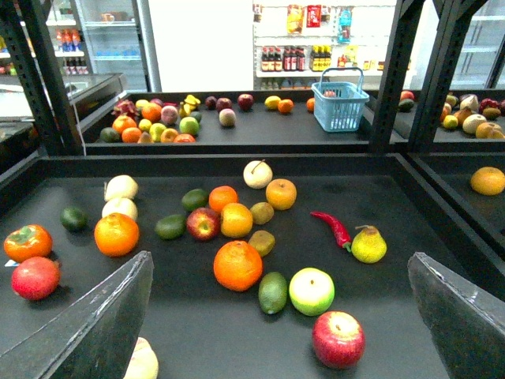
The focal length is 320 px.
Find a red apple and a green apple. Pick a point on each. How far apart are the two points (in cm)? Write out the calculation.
Red apple: pixel (338, 340), depth ~ 47.1 cm
Green apple: pixel (312, 291), depth ~ 56.0 cm
Offset across the image ~ 5.2 cm
Depth offset = 56.0 - 47.1 = 8.9 cm
Straight-line distance = sqrt(offset across the image**2 + depth offset**2) = sqrt(5.2**2 + 8.9**2) = 10.3 cm
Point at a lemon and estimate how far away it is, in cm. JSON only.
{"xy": [272, 102], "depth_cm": 181.2}
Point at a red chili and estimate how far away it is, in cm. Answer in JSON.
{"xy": [342, 234], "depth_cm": 75.0}
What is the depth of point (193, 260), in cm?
70.4
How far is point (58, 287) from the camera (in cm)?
64.4
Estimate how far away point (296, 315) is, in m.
0.58
